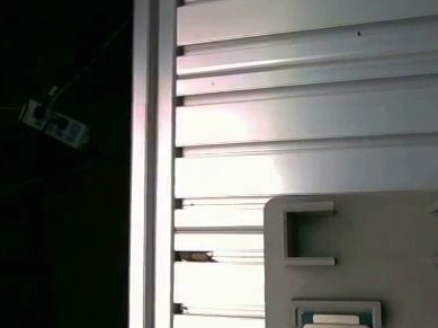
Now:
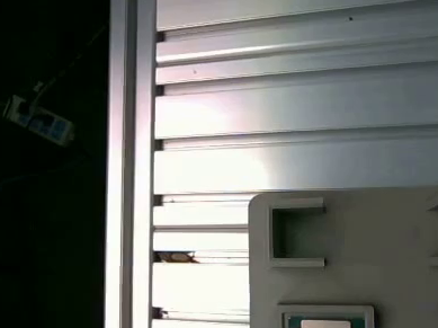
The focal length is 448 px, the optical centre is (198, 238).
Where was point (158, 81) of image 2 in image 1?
[178, 92]
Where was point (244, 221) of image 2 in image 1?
[260, 223]
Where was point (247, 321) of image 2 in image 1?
[262, 316]
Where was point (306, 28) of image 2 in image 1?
[317, 43]
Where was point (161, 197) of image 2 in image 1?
[181, 201]
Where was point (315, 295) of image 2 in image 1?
[326, 292]
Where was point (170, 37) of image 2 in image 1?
[189, 51]
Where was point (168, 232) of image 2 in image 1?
[188, 233]
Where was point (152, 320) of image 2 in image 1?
[174, 315]
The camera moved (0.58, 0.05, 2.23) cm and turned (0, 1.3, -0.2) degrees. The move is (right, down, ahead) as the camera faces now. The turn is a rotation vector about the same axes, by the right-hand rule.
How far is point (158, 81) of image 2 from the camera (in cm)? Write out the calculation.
Match in image 1: (178, 92)
Lens distortion: small
Without the rotation = (178, 92) rotated by (0, -1.3, 0.2) degrees = (168, 92)
Parallax in y = 92 − 81 = 11 px
Pixels from centre = 92 − 238 = -146 px
Depth = (focal length × move down − pixels from centre × move ahead) / parallax = (448 × 0.05 − (-146) × 2.23) / 11 = (22.4 − (-325.58)) / 11 = 347.98 / 11 = 31.6 cm
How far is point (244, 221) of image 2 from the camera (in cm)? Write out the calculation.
Match in image 1: (260, 223)
Lens distortion: small
Without the rotation = (260, 223) rotated by (0, -1.3, 0.2) degrees = (250, 223)
Parallax in x = 250 − 244 = 6 px, too small to triangulate
Estimated depth ≈ 29.2 cm
